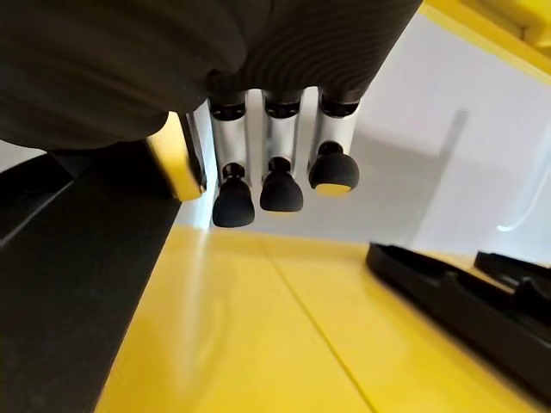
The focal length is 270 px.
How much is the distance from the point at (x=115, y=129) to the point at (x=266, y=53), in centimetres? 4 centimetres.
Length of the straight line joining the point at (x=98, y=191) and the point at (x=49, y=27), in centimetres? 6 centimetres.
Check: the point at (x=228, y=50) nearer than 10 centimetres to camera? Reply YES or NO. YES.
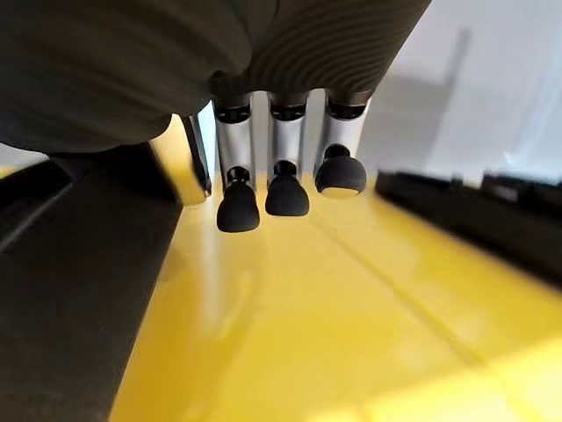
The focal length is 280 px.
How much is the distance from the point at (x=548, y=364) to the point at (x=67, y=267), in centimetres? 25 centimetres.
Length of the straight line joining the point at (x=121, y=301) and the point at (x=183, y=144), in centimetres? 5 centimetres.
Check: the point at (x=183, y=144) nearer than 4.9 centimetres to camera? Reply YES or NO. NO.
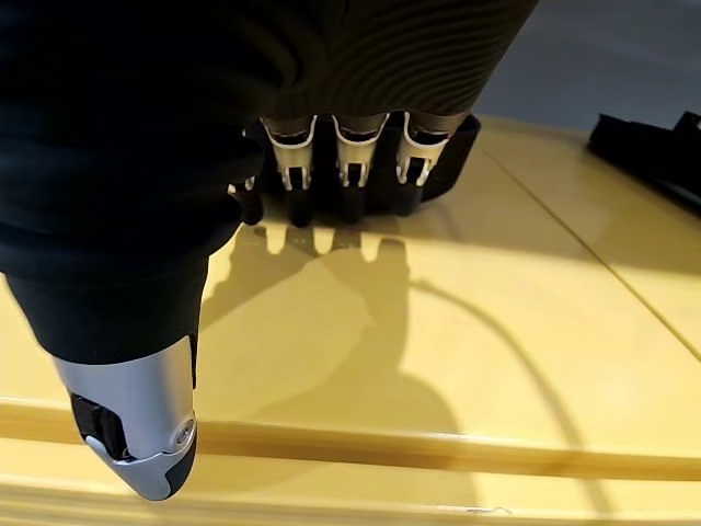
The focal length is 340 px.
How much is the distance from the point at (x=394, y=318) to the point at (x=219, y=329), in centimetres? 7 centimetres.
Length of the straight line joining the point at (x=65, y=362) and the point at (x=46, y=175), in centimetres? 3 centimetres.
Check: the point at (x=341, y=103) nearer than 5 centimetres to camera? Reply YES or NO. NO.
